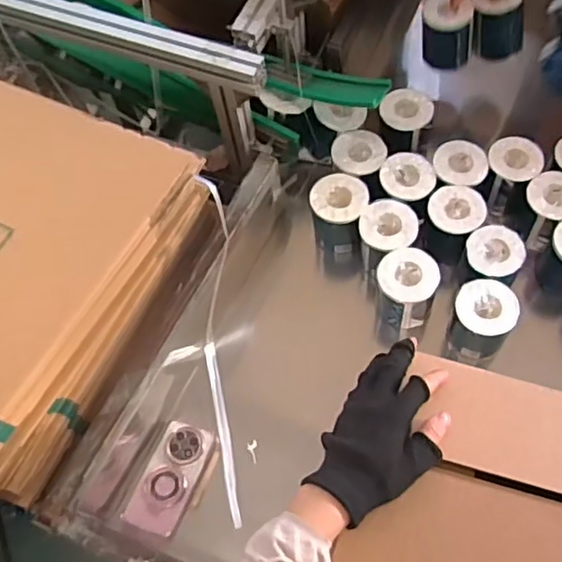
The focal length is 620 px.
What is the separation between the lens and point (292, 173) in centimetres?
121.0

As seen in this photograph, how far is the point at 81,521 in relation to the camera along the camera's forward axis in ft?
2.64

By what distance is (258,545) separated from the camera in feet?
1.47

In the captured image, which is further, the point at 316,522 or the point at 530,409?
the point at 530,409

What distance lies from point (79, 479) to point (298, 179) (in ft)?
2.27

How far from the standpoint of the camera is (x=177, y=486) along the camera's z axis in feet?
3.08

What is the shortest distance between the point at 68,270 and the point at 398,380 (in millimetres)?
472

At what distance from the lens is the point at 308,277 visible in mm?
1275

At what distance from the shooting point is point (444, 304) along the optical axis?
109.6 centimetres

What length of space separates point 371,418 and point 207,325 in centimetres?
59.2

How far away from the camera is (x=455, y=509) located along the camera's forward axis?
0.48 meters

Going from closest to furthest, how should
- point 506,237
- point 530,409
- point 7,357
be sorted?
1. point 530,409
2. point 7,357
3. point 506,237

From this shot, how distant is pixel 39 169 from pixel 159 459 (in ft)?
1.48

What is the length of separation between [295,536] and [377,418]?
0.362 feet

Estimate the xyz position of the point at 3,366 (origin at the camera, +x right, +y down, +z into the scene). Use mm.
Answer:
(-312, 103, 760)

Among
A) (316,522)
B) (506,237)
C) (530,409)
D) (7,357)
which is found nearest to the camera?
(316,522)

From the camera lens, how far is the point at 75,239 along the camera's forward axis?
2.749 ft

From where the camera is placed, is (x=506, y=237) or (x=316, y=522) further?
(x=506, y=237)

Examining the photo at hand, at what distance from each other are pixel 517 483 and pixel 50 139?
2.564ft

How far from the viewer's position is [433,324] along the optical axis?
112.0cm

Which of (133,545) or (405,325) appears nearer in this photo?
(133,545)

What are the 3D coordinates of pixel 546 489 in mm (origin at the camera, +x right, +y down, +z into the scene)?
(221, 175, 478)

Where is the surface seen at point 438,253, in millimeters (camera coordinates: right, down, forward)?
(298, -47, 1128)
